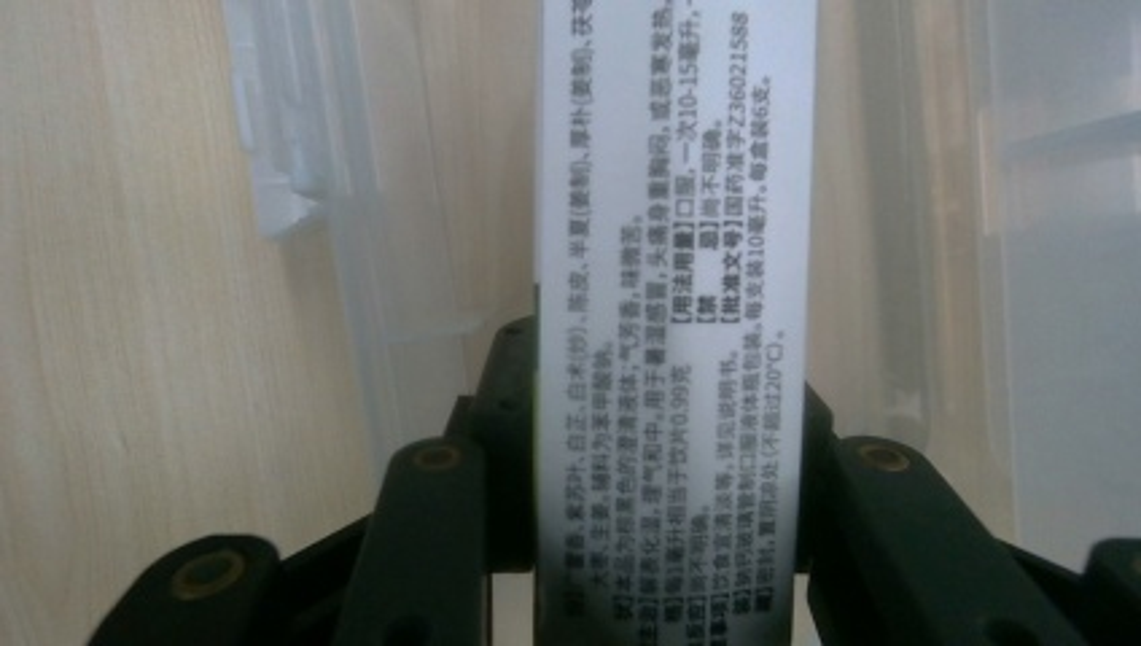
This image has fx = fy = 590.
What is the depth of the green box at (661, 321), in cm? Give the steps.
True size: about 3.0 cm
Edge pixels: (542, 320), (806, 324)
Size in pixels = sqrt((806 - 542)^2 + (324 - 320)^2) = 264 px
Depth = focal length * true size / size in pixels = 590 * 3.0 / 264 = 6.7 cm
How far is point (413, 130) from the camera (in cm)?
20.6
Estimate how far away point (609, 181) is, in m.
0.064
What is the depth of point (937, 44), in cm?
21.7
